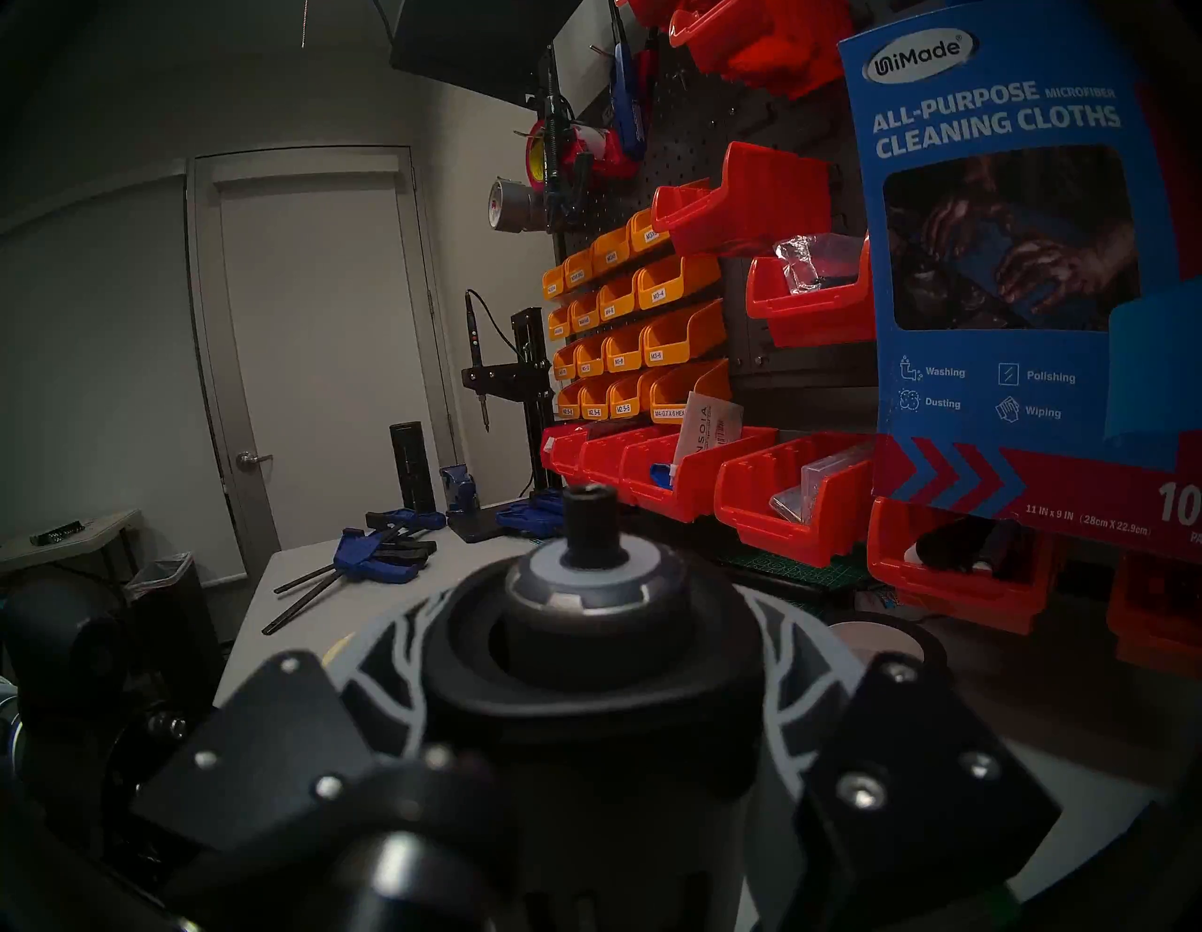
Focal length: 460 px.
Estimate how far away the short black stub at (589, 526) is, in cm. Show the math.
True span ≈ 1.1 cm
Edges: (564, 527), (619, 526)
Span in the image = √((619 − 564)² + (527 − 526)²) = 55 px
Distance = focal length × true span ÷ span in the image = 460 × 1.1 ÷ 55 = 9.2 cm
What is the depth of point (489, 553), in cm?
67.6
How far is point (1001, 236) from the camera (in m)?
0.15
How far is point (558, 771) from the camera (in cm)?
6.6
